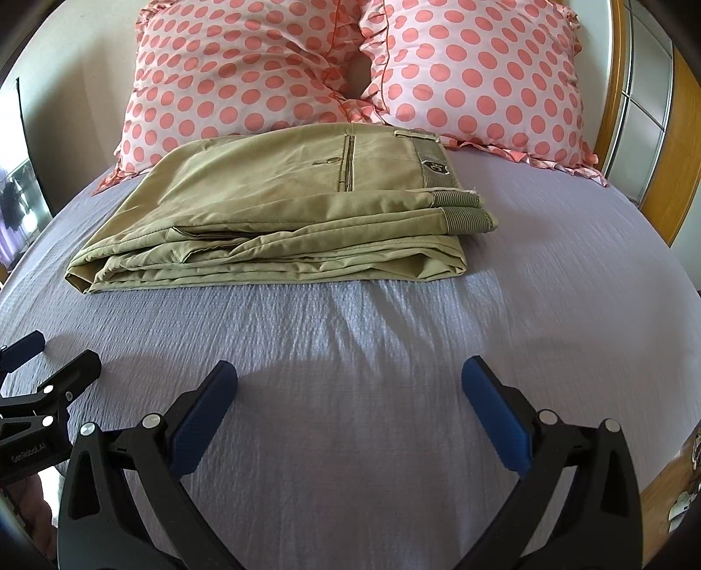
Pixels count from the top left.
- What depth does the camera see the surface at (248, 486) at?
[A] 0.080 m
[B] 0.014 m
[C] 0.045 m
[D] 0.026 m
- [A] 0.080 m
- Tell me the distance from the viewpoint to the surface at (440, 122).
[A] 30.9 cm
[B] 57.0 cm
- [A] 30.9 cm
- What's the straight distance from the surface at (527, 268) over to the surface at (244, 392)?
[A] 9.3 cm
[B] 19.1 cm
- [B] 19.1 cm
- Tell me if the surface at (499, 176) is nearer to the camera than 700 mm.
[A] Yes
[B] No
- [A] Yes
